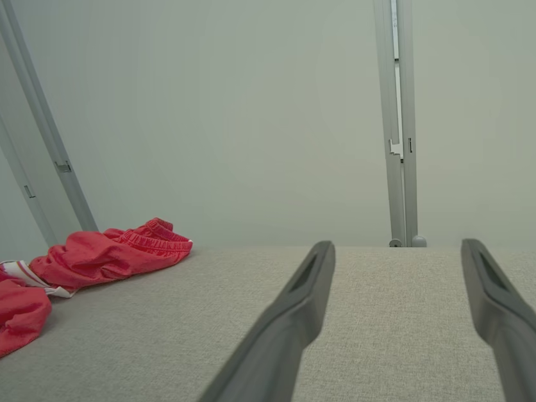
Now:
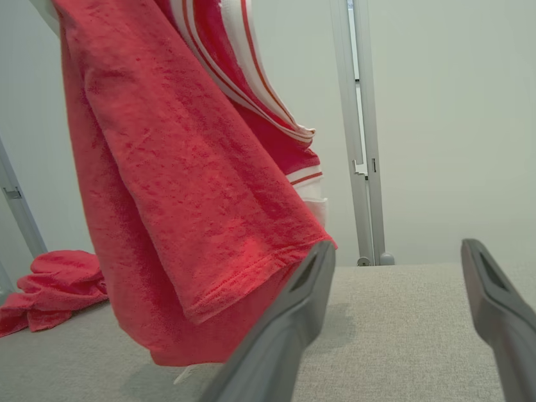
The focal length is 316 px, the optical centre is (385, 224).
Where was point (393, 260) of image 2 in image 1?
[425, 243]
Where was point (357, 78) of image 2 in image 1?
[396, 57]
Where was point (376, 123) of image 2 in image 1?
[414, 102]
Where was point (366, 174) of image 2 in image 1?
[402, 156]
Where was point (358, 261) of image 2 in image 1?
[390, 243]
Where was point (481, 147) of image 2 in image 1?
[525, 129]
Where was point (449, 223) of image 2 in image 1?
[486, 208]
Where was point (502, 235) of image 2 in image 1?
out of view
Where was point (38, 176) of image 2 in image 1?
[87, 152]
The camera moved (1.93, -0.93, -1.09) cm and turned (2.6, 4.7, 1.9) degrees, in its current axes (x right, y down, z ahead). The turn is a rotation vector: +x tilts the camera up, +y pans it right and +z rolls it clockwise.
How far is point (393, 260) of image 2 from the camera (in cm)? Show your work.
Same point in image 1: (425, 243)
Lens distortion: small
Without the rotation = (425, 243) rotated by (-2.6, -4.7, -1.9) degrees = (400, 256)
Parallax in x = 400 − 393 = 7 px, too small to triangulate
Depth by eye ≈ 88.0 cm
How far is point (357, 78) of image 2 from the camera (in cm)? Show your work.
Same point in image 1: (396, 57)
Lens distortion: small
Without the rotation = (396, 57) rotated by (-2.6, -4.7, -1.9) degrees = (365, 75)
Parallax in x = 365 − 357 = 8 px, too small to triangulate
Depth by eye ≈ 72.7 cm
